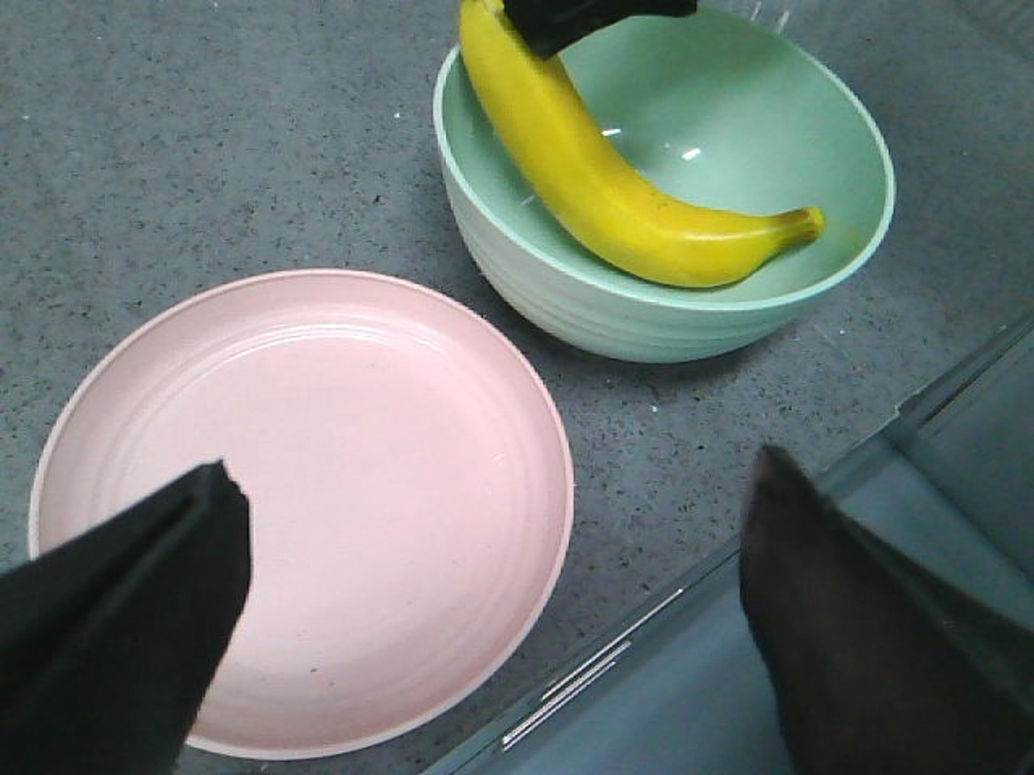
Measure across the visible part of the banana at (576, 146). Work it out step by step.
Physical size ≈ 15.3 cm
Edge pixels: (469, 77), (760, 266)
Size in the image = √((760 − 469)² + (266 − 77)²) = 347 px
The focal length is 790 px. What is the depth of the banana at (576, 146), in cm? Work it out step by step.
Distance from the camera = focal length × physical size ÷ size in the image = 790 × 15.3 ÷ 347 = 34.8 cm
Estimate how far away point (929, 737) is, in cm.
7.1
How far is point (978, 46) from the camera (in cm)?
58.7
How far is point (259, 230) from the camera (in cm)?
39.8
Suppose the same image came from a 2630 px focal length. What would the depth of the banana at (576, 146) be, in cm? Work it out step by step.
Distance from the camera = focal length × physical size ÷ size in the image = 2630 × 15.3 ÷ 347 = 116.0 cm
